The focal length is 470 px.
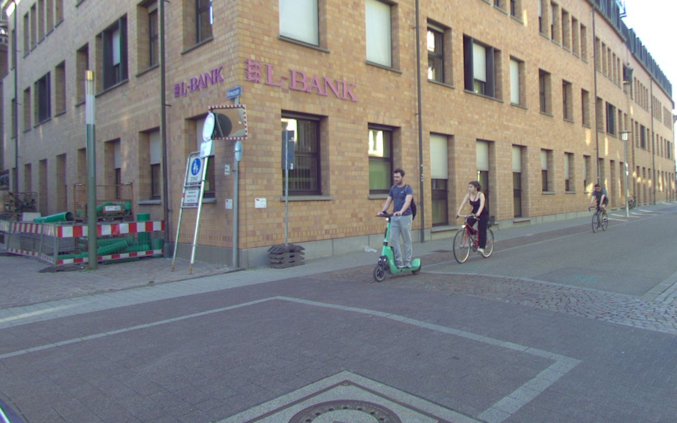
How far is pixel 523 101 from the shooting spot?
20.3 meters

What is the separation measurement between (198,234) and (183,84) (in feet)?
12.4

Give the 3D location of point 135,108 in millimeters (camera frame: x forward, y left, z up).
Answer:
(14554, 6179, 3070)

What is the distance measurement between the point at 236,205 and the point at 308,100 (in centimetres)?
320

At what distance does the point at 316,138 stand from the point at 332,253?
298 centimetres

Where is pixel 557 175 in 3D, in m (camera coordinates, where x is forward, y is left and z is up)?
(22.57, -11.02, 1.73)

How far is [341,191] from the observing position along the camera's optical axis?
1232cm

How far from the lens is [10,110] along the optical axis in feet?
91.9

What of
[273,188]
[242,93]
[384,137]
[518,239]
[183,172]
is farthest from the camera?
[518,239]

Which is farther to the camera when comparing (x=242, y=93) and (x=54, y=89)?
(x=54, y=89)

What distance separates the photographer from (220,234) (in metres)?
11.0

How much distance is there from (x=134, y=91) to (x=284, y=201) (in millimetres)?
6951

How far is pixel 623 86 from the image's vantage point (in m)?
33.1

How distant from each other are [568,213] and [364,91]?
52.1ft

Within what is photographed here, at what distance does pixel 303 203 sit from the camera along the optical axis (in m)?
11.5

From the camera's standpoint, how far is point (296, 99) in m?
11.3

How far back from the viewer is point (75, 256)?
42.4ft

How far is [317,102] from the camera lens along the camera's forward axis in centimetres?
1177

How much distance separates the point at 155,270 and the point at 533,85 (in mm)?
17865

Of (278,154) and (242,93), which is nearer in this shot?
(242,93)

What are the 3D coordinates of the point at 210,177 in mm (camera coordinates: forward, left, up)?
(10193, 2731, 711)

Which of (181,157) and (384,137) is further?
(384,137)

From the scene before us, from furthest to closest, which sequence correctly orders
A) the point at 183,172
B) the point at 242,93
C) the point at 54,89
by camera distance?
the point at 54,89 → the point at 183,172 → the point at 242,93
